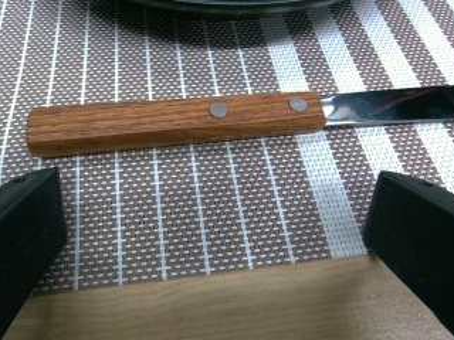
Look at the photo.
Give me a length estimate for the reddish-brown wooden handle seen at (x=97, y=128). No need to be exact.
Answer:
0.09 meters
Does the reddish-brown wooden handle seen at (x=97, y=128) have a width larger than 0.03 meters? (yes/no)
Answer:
no
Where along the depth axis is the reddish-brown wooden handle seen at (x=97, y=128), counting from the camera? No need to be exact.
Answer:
0.10 meters
